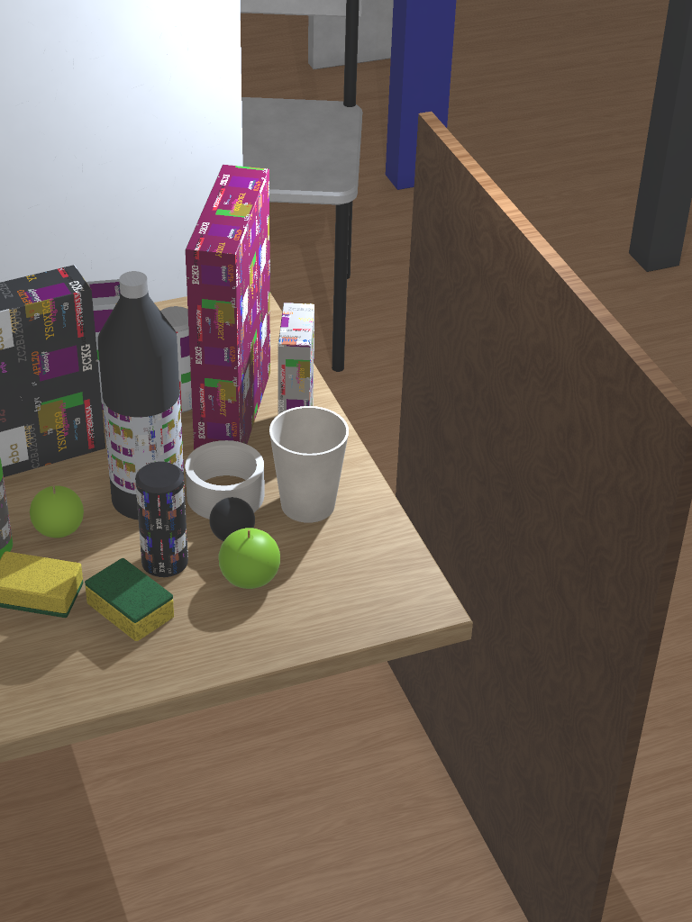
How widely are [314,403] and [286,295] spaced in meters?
1.794

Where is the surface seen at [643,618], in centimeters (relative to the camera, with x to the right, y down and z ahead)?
(35.3, 18.7, 190.7)

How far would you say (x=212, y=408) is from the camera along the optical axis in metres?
1.934

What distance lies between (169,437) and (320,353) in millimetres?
1846

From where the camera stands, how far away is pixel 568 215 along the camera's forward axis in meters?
4.172

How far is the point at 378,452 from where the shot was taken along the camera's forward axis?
339.8 cm

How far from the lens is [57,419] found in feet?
6.371

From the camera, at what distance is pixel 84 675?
5.608 ft

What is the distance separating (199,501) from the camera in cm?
189.8

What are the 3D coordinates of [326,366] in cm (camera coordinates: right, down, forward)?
(-4.4, -21.5, 363.3)

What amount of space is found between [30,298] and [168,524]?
311mm

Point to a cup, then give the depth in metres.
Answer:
(308,473), 1.845 metres

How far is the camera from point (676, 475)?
1760 millimetres

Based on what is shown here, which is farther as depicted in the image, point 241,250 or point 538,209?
point 538,209

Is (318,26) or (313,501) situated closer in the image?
(313,501)

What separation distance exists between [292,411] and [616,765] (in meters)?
0.636

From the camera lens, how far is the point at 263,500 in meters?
1.936

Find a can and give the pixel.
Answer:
[162,519]

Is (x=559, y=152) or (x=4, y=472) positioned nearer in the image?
(x=4, y=472)
